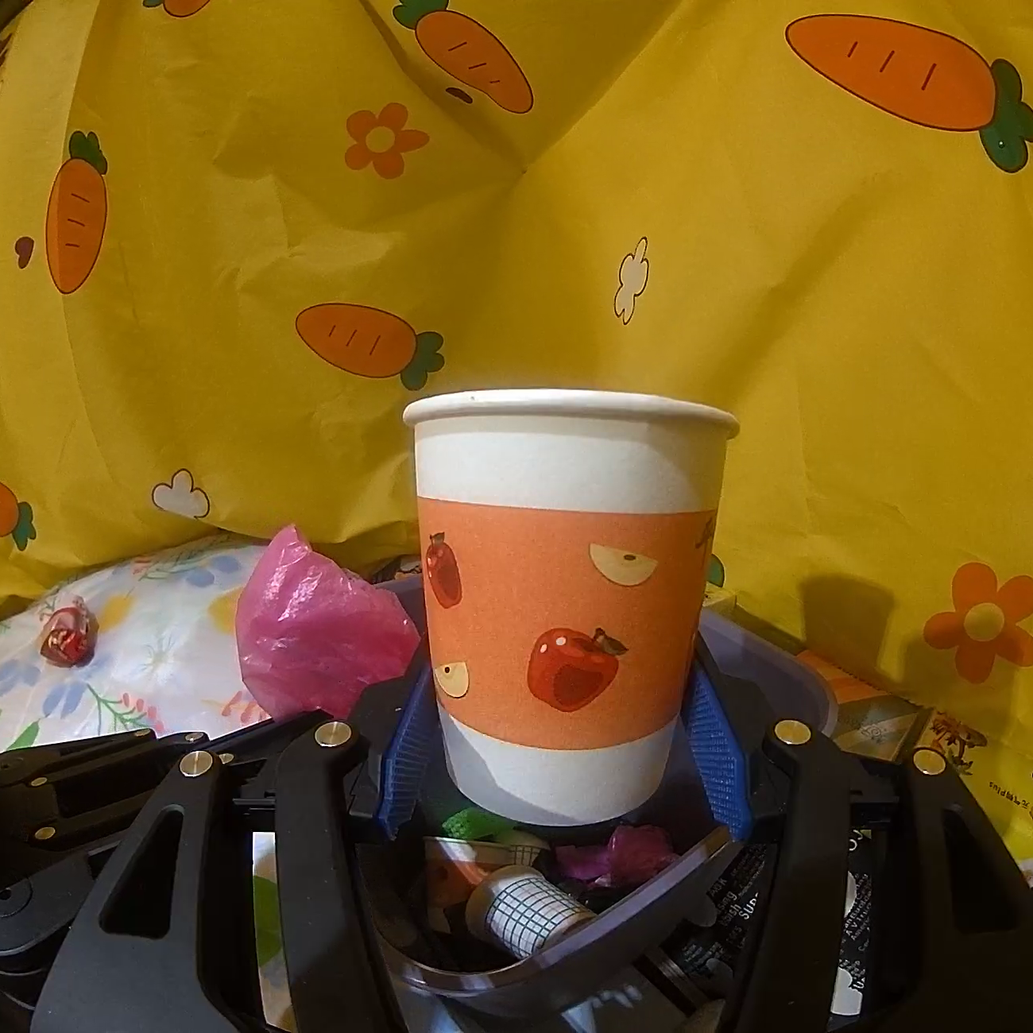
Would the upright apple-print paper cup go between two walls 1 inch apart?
No.
